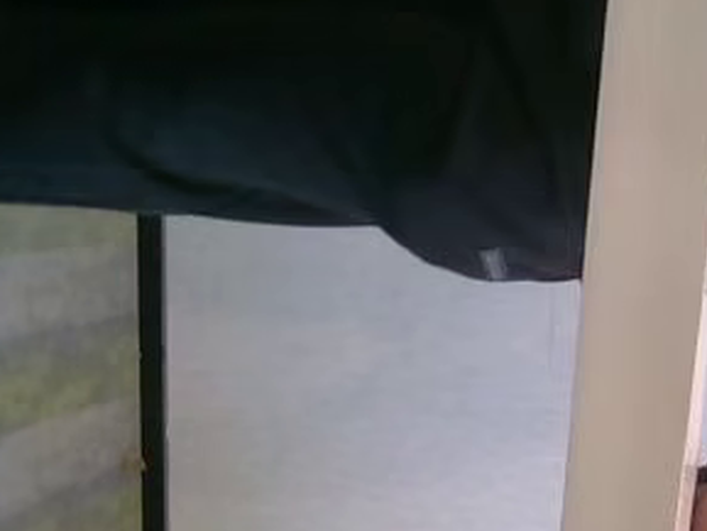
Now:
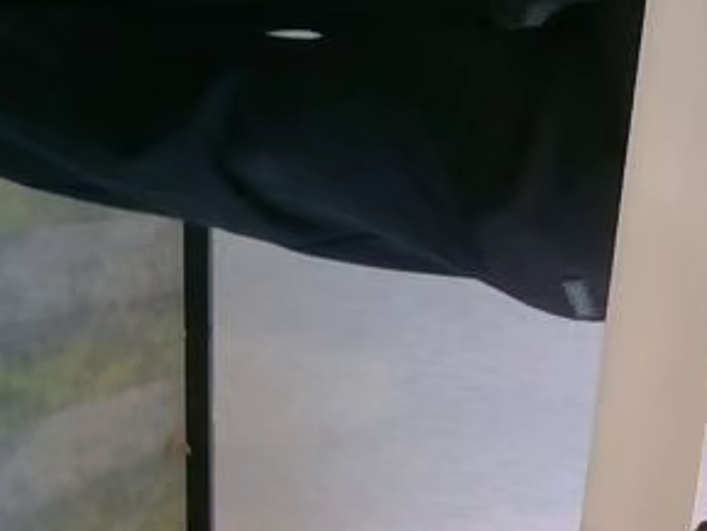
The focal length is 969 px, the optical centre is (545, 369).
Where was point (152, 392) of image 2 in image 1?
[109, 411]
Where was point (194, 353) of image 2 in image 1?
[148, 373]
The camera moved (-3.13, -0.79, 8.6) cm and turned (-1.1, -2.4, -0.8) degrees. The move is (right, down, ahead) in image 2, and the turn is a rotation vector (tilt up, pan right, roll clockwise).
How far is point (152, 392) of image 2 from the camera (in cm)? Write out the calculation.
Match in image 1: (109, 411)
Lens distortion: small
With the camera's turn undone = (109, 411) rotated by (1.1, 2.4, 0.8) degrees = (157, 386)
Shift in y = 386 - 392 = -6 px, too small to triangulate
Estimated depth ≈ 134.6 cm
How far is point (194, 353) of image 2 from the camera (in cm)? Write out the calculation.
Match in image 1: (148, 373)
Lens distortion: small
With the camera's turn undone = (148, 373) rotated by (1.1, 2.4, 0.8) degrees = (195, 349)
Shift in y = 349 - 353 = -4 px, too small to triangulate
Estimated depth ≈ 140.5 cm
